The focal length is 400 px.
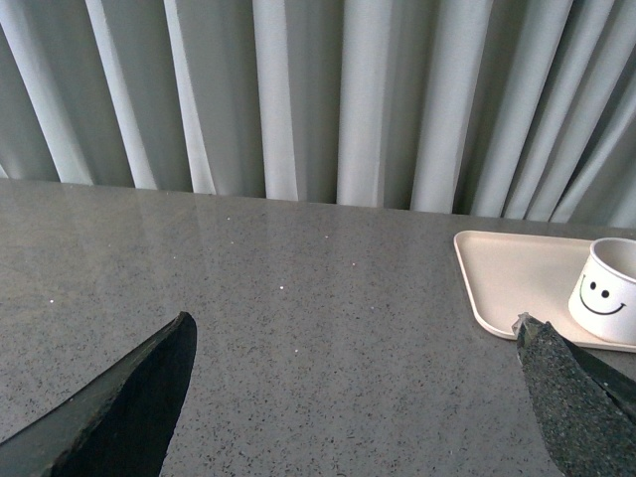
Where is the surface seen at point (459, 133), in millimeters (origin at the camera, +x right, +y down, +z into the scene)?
(216, -167, 598)

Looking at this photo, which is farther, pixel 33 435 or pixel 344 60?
pixel 344 60

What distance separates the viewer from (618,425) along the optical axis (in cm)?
6.9

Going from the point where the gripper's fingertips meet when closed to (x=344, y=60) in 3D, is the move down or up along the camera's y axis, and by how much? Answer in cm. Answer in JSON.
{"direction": "up", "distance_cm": 28.8}

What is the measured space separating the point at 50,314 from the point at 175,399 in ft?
1.476

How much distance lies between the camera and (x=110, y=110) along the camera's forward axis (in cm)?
68.8

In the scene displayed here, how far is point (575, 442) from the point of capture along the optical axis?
0.257ft

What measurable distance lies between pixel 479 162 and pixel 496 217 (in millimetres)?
99

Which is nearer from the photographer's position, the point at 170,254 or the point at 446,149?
the point at 170,254

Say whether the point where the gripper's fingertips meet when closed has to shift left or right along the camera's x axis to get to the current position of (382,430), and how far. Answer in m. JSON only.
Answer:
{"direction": "right", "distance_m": 0.045}

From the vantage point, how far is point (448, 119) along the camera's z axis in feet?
1.925

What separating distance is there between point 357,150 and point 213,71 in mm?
252

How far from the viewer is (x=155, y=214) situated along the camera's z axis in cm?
66.2

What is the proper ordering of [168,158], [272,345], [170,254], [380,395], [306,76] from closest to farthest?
[380,395] < [272,345] < [170,254] < [306,76] < [168,158]

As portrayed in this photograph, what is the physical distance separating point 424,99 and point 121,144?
1.763 feet

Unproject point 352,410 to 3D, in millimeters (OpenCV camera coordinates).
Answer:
(31, 146, 346)

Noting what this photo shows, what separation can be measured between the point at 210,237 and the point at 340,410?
0.349m

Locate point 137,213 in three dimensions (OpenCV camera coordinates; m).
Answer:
(-0.302, -0.052, 0.665)

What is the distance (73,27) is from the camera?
61.3 cm

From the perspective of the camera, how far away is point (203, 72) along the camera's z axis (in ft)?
1.929

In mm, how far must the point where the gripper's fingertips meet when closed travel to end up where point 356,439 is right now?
262

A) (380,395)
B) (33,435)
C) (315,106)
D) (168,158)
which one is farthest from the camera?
(168,158)

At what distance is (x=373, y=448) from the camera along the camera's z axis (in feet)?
1.039

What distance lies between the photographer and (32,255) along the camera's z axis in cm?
54.7

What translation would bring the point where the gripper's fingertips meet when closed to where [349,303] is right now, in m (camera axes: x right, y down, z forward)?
(0.029, 0.049, 0.368)

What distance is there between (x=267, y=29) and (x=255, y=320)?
0.395 meters

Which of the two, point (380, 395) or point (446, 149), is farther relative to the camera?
point (446, 149)
